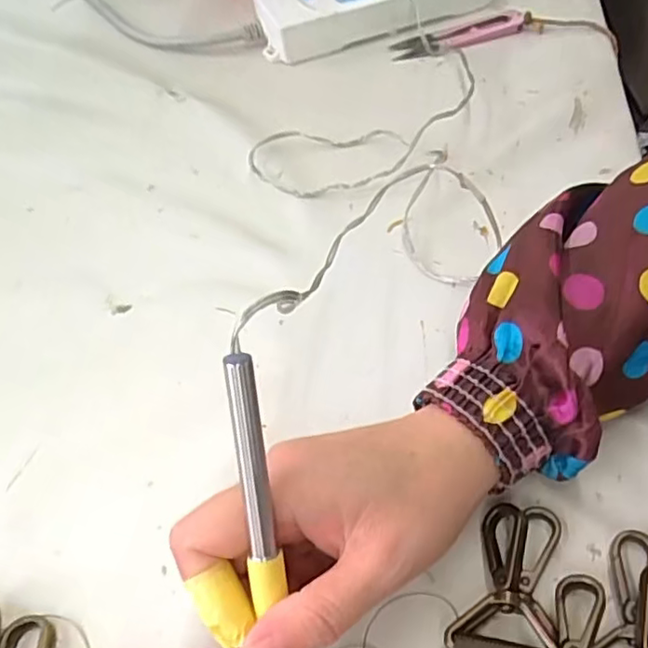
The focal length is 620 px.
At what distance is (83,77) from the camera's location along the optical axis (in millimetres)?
525

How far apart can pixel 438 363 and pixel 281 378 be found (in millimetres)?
80

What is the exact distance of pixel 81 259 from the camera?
1.294 feet

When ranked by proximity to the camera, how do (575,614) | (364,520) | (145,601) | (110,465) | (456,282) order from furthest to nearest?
(456,282) > (110,465) > (145,601) > (575,614) > (364,520)

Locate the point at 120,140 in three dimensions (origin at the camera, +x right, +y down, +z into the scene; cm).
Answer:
(-13.2, -12.1, 46.1)

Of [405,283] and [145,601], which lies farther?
[405,283]

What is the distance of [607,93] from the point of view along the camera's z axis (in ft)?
1.341

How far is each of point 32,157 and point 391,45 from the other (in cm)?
26.5

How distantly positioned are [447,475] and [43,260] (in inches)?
11.18

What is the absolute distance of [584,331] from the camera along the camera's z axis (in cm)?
24.6

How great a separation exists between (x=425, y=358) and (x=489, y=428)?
0.305 feet

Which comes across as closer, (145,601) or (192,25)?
(145,601)

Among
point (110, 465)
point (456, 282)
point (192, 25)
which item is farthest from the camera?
point (192, 25)

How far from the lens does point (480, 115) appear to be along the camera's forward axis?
42.7cm

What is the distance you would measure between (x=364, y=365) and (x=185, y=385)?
0.090 metres

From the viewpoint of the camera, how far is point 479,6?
0.495 metres

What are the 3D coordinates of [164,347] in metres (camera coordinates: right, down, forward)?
(-0.081, 0.014, 0.344)

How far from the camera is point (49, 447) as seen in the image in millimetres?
318

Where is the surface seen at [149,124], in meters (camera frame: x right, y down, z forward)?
(-0.115, -0.134, 0.468)

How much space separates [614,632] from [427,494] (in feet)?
0.316

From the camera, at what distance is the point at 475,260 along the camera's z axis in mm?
355

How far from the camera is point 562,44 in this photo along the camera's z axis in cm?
45.8

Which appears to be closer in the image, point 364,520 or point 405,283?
point 364,520
